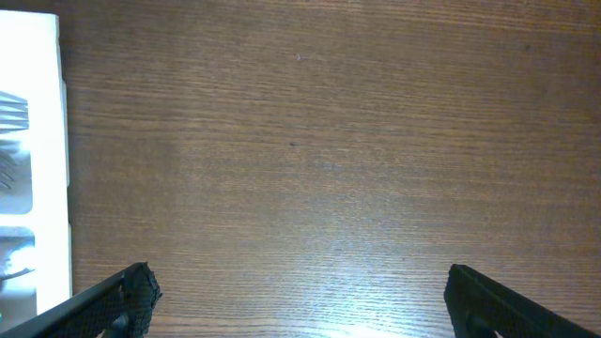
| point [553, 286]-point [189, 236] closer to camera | Point [189, 236] |
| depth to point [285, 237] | 24 cm |
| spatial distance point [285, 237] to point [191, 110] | 12 cm |
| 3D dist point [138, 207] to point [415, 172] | 22 cm |
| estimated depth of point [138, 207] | 23 cm |
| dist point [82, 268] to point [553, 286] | 40 cm |
